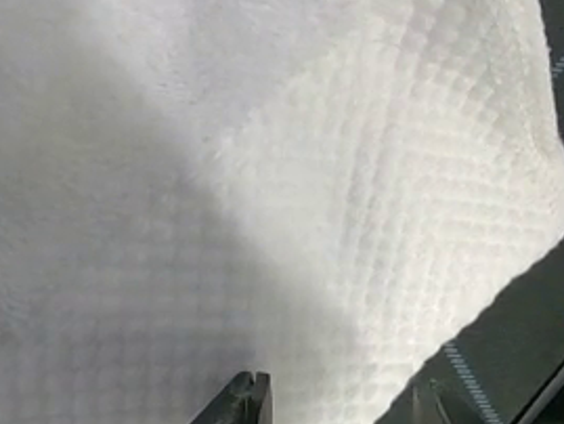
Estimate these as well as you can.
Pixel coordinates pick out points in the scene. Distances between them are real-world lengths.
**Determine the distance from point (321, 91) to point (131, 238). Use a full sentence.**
The Euclidean distance from point (321, 91) to point (131, 238) measures 4.2 centimetres.

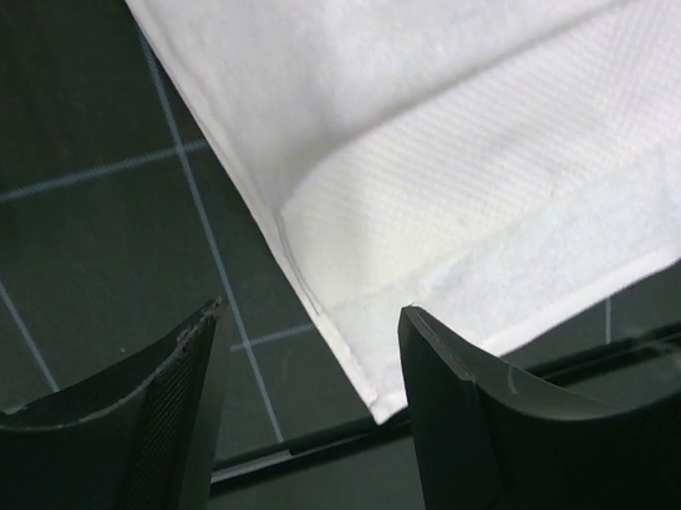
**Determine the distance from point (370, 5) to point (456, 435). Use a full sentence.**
The Euclidean distance from point (370, 5) to point (456, 435) measures 17.7 centimetres.

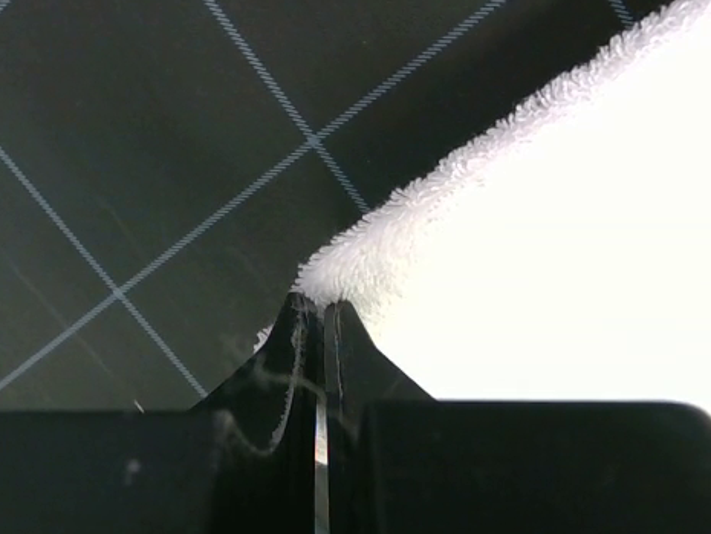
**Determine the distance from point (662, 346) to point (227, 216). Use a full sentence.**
The Euclidean distance from point (662, 346) to point (227, 216) measures 16.2 centimetres.

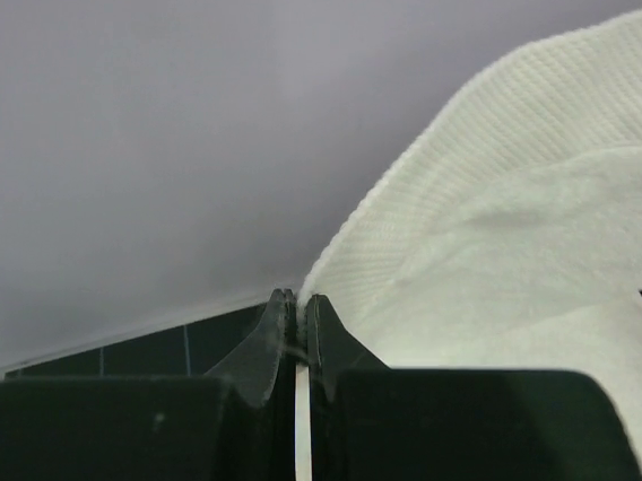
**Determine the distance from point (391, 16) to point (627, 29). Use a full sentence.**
The Euclidean distance from point (391, 16) to point (627, 29) measures 12.4 centimetres.

